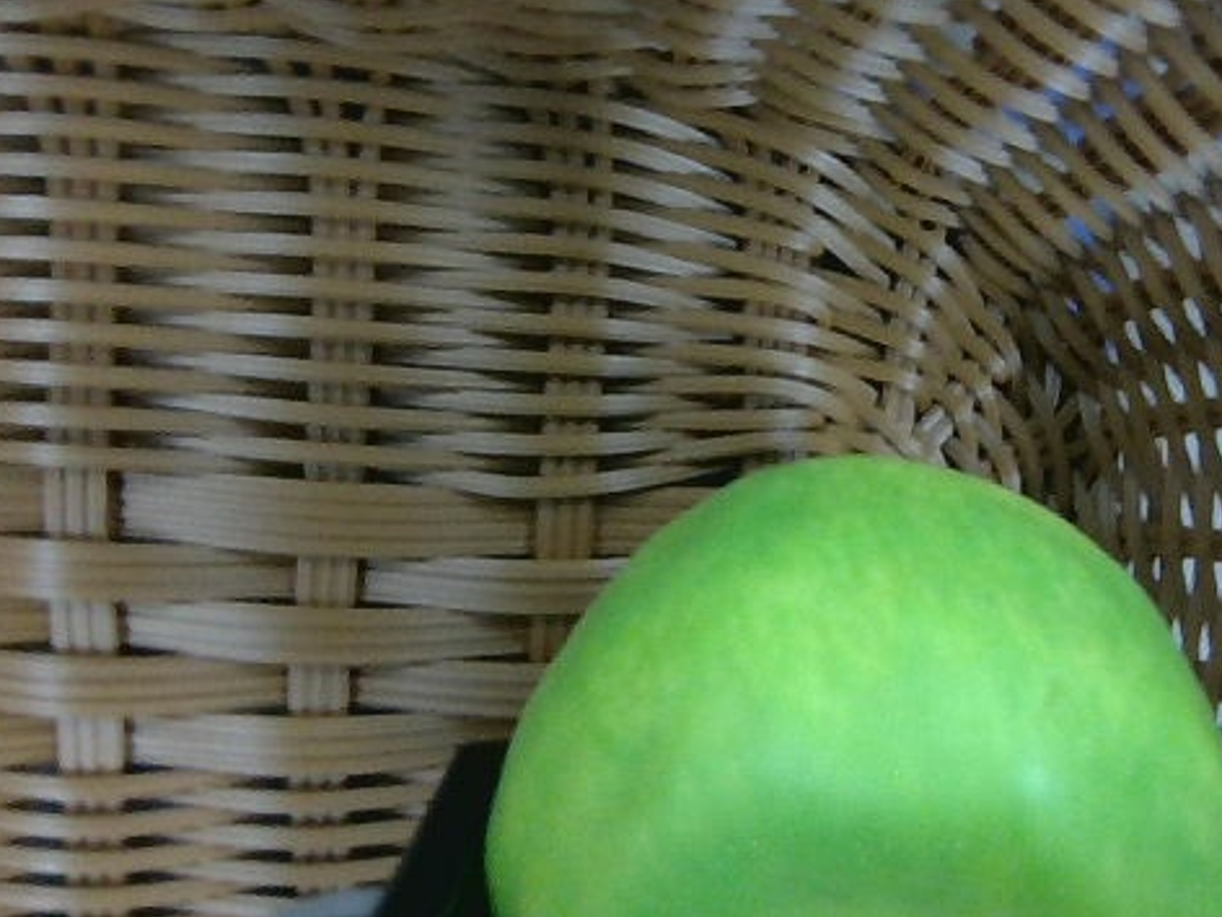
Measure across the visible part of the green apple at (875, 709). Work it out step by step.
Real size ≈ 7.3 cm
Endpoints: (526, 709), (1210, 709)
Size in pixels = 1210 − 526 = 684 px
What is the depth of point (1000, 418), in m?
0.205
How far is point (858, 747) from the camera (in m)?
0.113
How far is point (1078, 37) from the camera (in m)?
0.161
